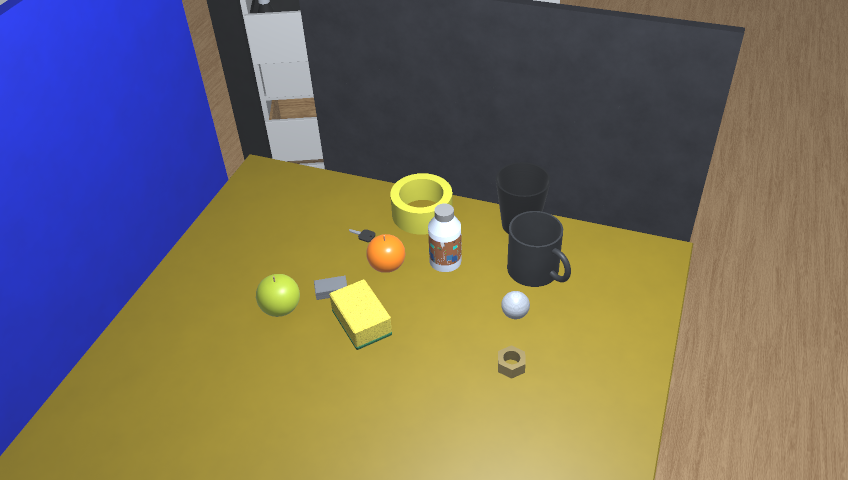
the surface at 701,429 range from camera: 2.03 m
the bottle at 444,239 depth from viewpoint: 1.25 m
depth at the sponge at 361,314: 1.19 m
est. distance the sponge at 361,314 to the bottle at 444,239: 0.18 m
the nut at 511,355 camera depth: 1.16 m
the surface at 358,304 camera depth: 1.20 m
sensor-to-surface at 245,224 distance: 1.40 m
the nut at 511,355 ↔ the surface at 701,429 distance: 1.09 m
